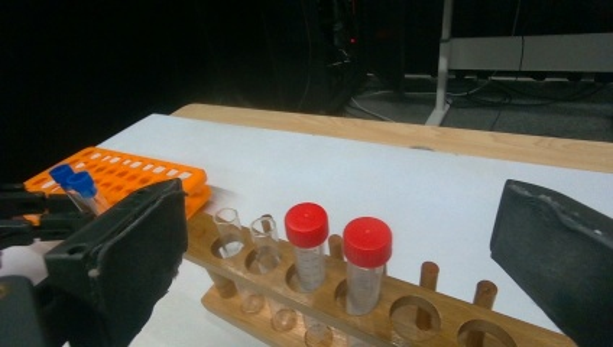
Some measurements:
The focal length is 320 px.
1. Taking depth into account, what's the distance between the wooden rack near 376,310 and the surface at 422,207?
Straight line: 19.1 centimeters.
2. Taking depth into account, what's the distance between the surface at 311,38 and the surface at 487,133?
Straight line: 127.2 centimeters.
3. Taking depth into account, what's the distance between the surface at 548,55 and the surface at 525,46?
Straight line: 10.1 centimeters.
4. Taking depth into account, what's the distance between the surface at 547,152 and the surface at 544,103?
Straight line: 157.6 centimeters.
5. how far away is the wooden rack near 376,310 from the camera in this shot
Estimated at 15.2 centimeters.
